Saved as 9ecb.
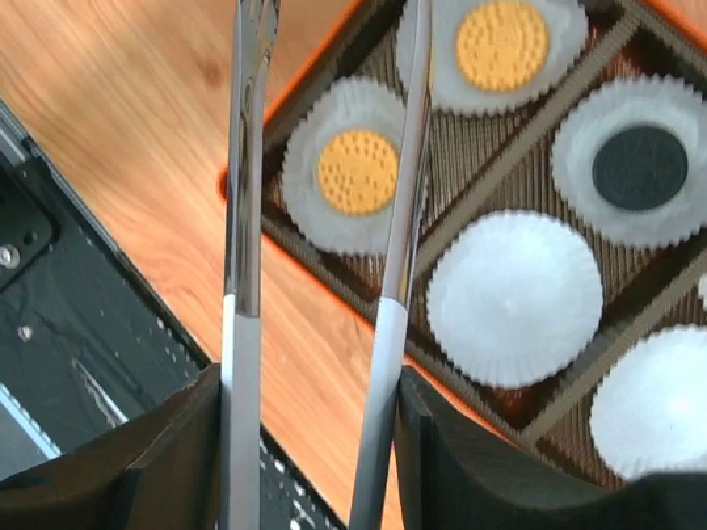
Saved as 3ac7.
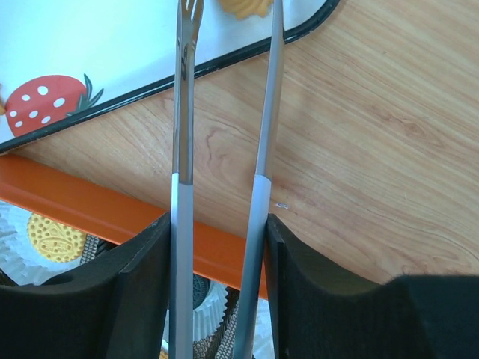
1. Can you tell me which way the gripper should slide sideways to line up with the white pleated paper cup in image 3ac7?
left
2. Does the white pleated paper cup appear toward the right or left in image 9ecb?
right
